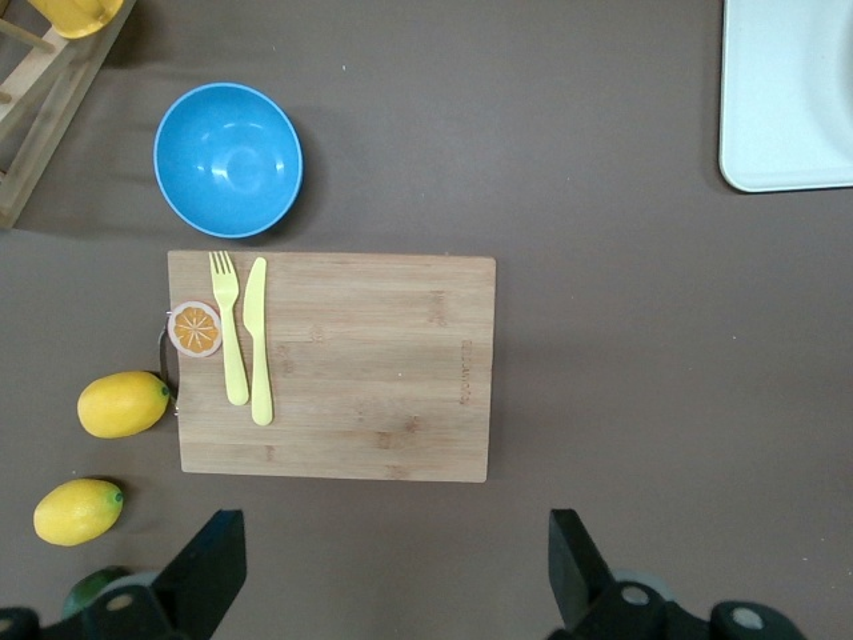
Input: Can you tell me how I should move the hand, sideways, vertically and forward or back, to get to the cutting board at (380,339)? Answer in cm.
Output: 4.1 cm to the left, 1.7 cm up, 36.3 cm forward
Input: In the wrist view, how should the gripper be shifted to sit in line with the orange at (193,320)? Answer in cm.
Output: 23.1 cm to the left, 3.6 cm up
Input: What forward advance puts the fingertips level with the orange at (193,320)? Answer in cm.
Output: 36.2 cm
